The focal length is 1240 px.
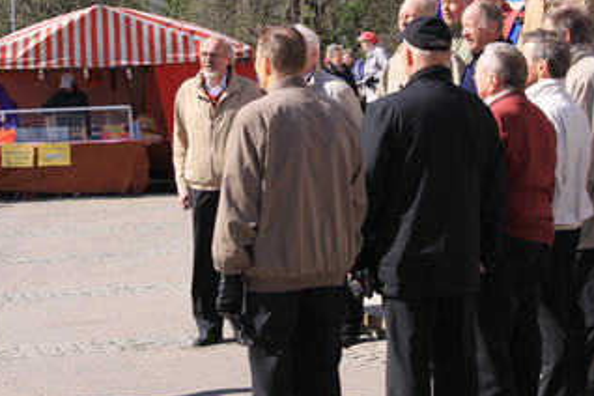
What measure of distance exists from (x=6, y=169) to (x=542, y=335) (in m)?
14.5

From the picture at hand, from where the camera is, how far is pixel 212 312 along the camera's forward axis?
847 cm

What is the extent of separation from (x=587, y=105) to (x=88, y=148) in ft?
46.5

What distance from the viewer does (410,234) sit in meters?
5.28

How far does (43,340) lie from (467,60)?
3557 mm

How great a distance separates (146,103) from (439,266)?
675 inches

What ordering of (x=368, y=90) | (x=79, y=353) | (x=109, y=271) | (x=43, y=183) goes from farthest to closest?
(x=43, y=183), (x=368, y=90), (x=109, y=271), (x=79, y=353)

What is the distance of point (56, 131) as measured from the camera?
19.7 metres

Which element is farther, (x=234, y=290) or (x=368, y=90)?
(x=368, y=90)

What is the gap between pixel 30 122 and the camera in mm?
19772

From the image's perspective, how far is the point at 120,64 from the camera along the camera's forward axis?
65.0 ft

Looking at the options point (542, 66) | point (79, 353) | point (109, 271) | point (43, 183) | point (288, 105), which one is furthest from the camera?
point (43, 183)

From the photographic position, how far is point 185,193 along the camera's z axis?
868cm

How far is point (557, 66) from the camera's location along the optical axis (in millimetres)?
6082

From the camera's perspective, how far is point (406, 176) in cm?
527

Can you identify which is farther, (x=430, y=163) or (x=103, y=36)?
(x=103, y=36)

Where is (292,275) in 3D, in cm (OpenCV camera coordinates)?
(-2, 32, 508)

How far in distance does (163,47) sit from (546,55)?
14.5 meters

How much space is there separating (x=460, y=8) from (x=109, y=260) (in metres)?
6.09

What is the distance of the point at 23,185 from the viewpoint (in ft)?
64.7

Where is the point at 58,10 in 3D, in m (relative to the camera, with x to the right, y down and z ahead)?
(-5.69, -4.48, 29.28)

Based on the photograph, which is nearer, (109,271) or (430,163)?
(430,163)

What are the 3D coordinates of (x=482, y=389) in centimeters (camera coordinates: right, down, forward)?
(86, 89, 583)
